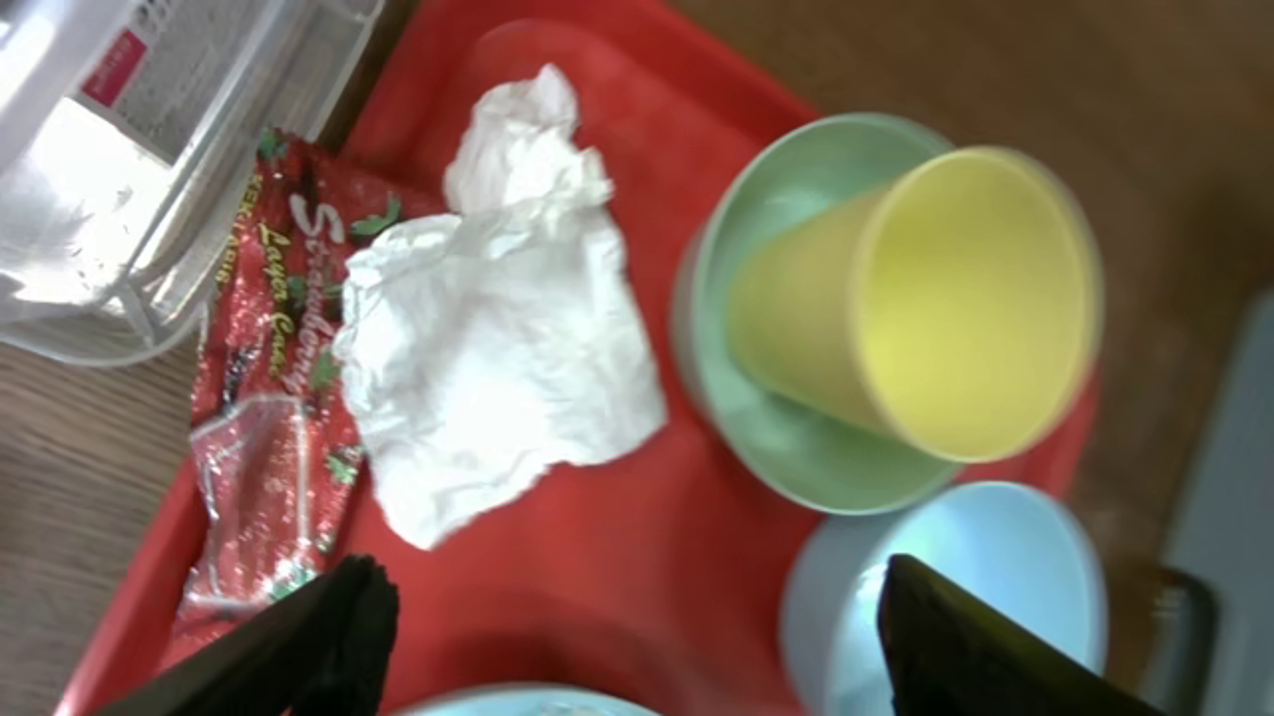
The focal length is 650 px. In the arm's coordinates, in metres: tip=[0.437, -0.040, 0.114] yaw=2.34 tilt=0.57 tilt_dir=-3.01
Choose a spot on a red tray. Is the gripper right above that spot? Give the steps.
Red tray: pixel (604, 589)
Where the gripper would land: (514, 473)
Offset right in the image ≈ 0.034 m
Offset up in the image ≈ -0.045 m
Image right, in the arm's axes = (cos(yaw), sin(yaw)) = (cos(2.34), sin(2.34)) = (-0.696, 0.718)
Image up, in the arm's axes = (-sin(yaw), cos(yaw)) = (-0.718, -0.696)
Move = offset right × image right + offset up × image up = 0.034 × (-0.696, 0.718) + (-0.045) × (-0.718, -0.696) = (0.009, 0.056) m
Goal = tip + move = (0.437, -0.040) + (0.009, 0.056) = (0.446, 0.016) m
Distance to move = √(0.009² + 0.056²) = 0.057 m
Lined up (within 0.02 m)? 0.057 ≥ 0.02, so no
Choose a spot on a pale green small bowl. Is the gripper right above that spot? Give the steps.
Pale green small bowl: pixel (839, 468)
Where the gripper would land: (514, 473)
Offset right in the image ≈ 0.106 m
Offset up in the image ≈ -0.003 m
Image right, in the arm's axes = (cos(yaw), sin(yaw)) = (cos(2.34), sin(2.34)) = (-0.696, 0.718)
Image up, in the arm's axes = (-sin(yaw), cos(yaw)) = (-0.718, -0.696)
Move = offset right × image right + offset up × image up = 0.106 × (-0.696, 0.718) + (-0.003) × (-0.718, -0.696) = (-0.072, 0.078) m
Goal = tip + move = (0.437, -0.040) + (-0.072, 0.078) = (0.365, 0.038) m
Distance to move = √((-0.072)² + 0.078²) = 0.106 m
Lined up (within 0.02 m)? 0.106 ≥ 0.02, so no
